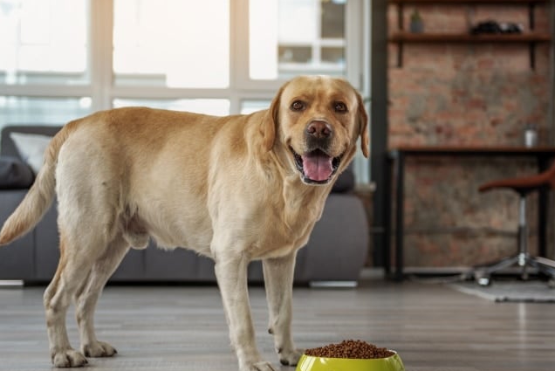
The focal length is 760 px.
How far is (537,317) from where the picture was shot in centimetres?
344

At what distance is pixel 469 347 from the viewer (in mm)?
2549

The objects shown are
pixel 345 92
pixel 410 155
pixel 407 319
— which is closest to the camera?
pixel 345 92

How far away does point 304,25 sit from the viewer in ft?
20.8

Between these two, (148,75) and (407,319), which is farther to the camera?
(148,75)

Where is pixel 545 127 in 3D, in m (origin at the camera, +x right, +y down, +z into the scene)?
(2.20, -0.48, 6.22)

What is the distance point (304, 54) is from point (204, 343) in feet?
13.5

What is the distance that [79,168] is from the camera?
2224 millimetres

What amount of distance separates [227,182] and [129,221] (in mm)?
394

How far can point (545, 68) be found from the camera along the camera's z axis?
245 inches

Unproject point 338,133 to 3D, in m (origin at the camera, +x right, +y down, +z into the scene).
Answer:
(0.15, -0.13, 1.93)

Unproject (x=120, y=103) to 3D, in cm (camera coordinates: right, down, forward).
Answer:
(-128, -67, 625)

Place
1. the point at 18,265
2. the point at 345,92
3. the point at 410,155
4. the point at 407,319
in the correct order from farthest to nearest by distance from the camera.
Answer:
the point at 410,155 > the point at 18,265 > the point at 407,319 > the point at 345,92

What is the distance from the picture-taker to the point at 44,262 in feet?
15.8

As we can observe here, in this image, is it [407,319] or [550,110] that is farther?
[550,110]

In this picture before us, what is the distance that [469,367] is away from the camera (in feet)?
7.19

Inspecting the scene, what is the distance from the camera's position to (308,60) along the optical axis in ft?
20.8

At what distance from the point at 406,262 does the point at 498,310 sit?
7.94 ft

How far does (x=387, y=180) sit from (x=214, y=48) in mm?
1805

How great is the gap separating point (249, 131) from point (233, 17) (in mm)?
4349

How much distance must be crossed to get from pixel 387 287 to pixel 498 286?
735 mm

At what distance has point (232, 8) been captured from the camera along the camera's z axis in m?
6.31

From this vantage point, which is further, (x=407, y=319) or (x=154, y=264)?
(x=154, y=264)
